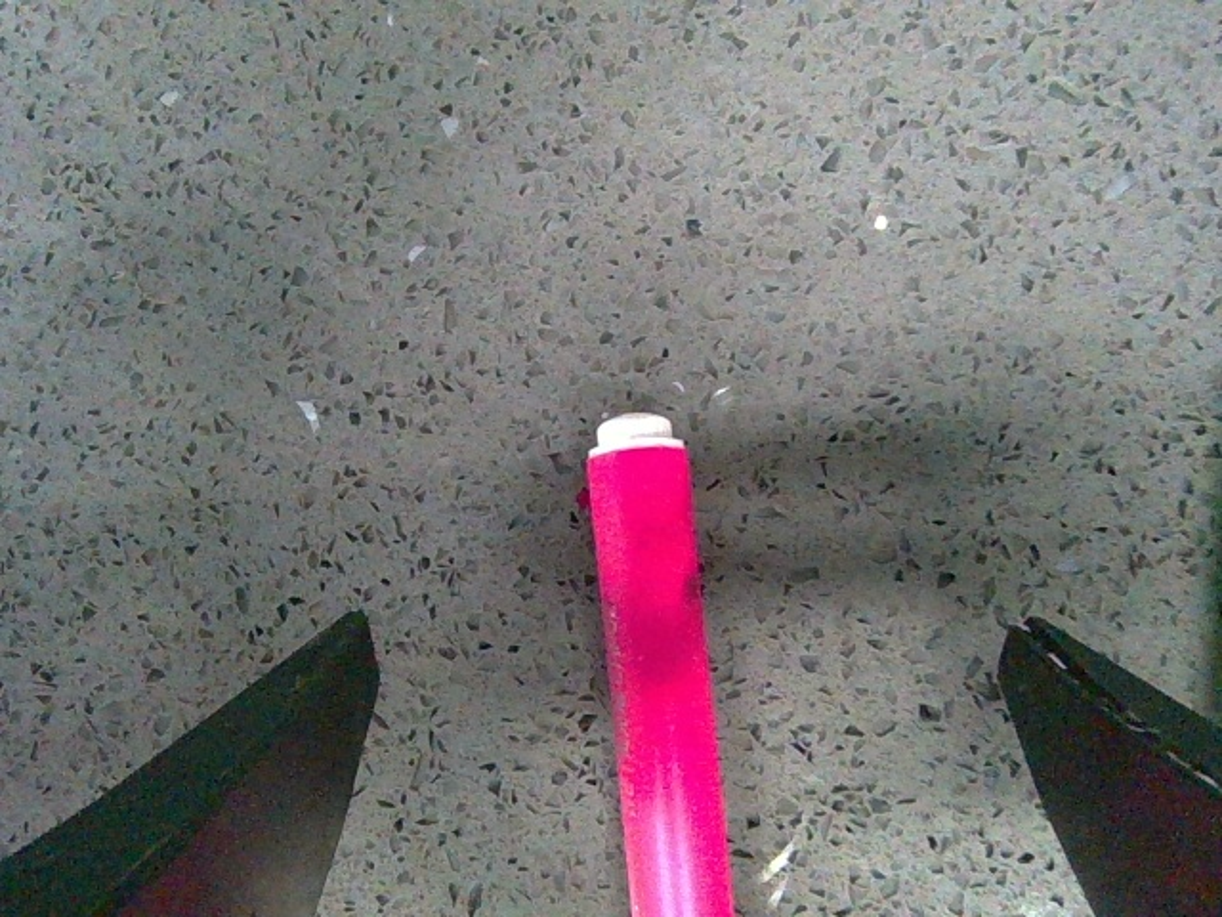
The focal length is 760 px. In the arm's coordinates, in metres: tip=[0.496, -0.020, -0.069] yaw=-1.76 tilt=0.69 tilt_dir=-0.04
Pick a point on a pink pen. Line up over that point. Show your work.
Pink pen: pixel (661, 667)
Going straight down, the gripper lands at: (673, 635)
Offset right in the picture: about -0.002 m
Offset up in the picture: about -0.004 m
Picture right, in the arm's axes = (cos(yaw), sin(yaw)) = (cos(-1.76), sin(-1.76)) = (-0.188, -0.982)
Picture up, in the arm's axes = (-sin(yaw), cos(yaw)) = (0.982, -0.188)
Move = offset right * picture right + offset up * picture up = -0.002 * (-0.188, -0.982) + (-0.004) * (0.982, -0.188) = (-0.004, 0.003) m
New position = tip + move = (0.496, -0.020) + (-0.004, 0.003) = (0.492, -0.017) m
Distance to move = sqrt((-0.004)^2 + 0.003^2) = 0.005 m
Lined up before the move (within 0.02 m)? 0.005 < 0.02, so yes
